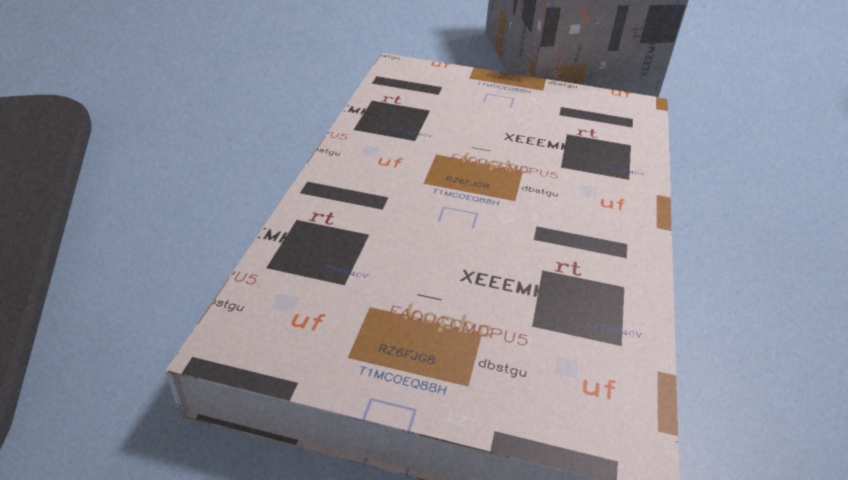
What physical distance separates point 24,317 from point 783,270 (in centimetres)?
28.8

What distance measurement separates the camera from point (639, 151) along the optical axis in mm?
297

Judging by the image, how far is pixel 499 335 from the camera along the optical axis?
0.214 meters

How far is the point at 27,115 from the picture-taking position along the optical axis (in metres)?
0.322

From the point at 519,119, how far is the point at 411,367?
0.152 m

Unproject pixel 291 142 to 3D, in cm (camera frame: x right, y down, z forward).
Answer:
(-6.5, -4.8, 33.3)

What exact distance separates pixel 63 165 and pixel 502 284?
0.200 metres

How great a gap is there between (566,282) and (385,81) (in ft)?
0.500

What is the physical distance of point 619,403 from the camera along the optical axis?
0.197 m

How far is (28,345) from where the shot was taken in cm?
22.7

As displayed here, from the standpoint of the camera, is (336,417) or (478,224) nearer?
(336,417)

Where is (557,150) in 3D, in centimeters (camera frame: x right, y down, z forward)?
(5.8, -3.9, 29.5)

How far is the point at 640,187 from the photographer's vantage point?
27.7 cm

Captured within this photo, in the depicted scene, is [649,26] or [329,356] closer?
[329,356]

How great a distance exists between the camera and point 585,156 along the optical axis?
0.958 feet

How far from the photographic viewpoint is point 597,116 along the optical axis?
31.8 centimetres

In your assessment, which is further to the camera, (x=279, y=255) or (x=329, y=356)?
(x=279, y=255)

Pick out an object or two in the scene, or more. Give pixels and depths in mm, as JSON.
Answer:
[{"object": "book", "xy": [459, 287], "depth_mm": 229}]
